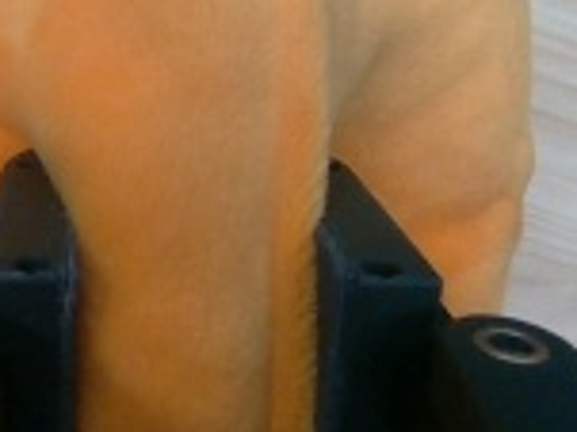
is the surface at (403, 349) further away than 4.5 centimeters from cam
Yes
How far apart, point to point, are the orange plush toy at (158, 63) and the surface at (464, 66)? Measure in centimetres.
4.7 centimeters
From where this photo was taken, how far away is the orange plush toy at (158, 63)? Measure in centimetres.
8.1 centimeters
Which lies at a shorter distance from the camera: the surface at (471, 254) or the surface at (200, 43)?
The surface at (200, 43)
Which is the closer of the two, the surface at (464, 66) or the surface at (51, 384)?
The surface at (51, 384)
